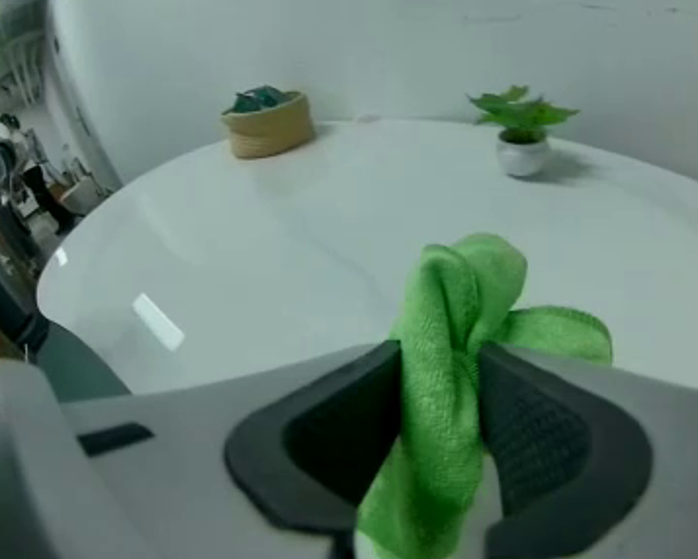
**How far does the camera sit from point (356, 40) (centimetres)? Use a full sentence.**
As far as I can tell, point (356, 40) is 41.8 cm from the camera.

**Can you tell me whether the green cloth at (448, 391) or point (223, 362) is closer to the camera? Use a full sentence.**
Measured from the camera, the closer of the green cloth at (448, 391) and point (223, 362) is the green cloth at (448, 391).

**Farther one, point (223, 61) or point (300, 235)? Use a full sentence.**
Checking point (223, 61) against point (300, 235), the farther from the camera turns out to be point (223, 61).

